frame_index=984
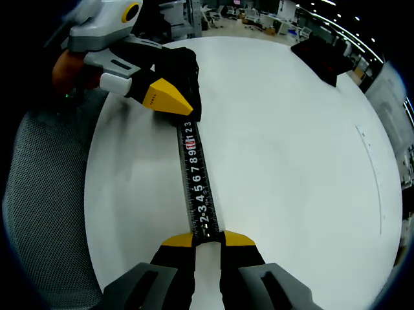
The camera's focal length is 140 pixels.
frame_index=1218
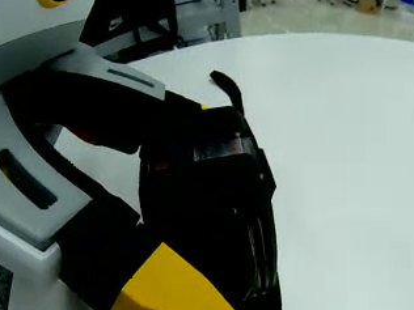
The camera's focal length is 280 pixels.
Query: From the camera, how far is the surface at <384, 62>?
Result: 33.2 cm
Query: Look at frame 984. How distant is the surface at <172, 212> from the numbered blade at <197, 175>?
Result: 4.9 cm
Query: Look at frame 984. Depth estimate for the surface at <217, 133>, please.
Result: 16.6 cm
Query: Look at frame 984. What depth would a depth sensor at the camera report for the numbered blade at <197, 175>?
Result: 12.2 cm
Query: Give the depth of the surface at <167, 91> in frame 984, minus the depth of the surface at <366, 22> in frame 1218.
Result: -243.1 cm
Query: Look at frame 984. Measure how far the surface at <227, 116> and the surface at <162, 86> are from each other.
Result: 9.6 cm
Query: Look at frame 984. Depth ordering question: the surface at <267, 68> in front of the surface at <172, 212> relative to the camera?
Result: no
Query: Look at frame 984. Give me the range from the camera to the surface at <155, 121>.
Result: 17.7 cm
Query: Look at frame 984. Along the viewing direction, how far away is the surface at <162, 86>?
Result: 11.0 cm
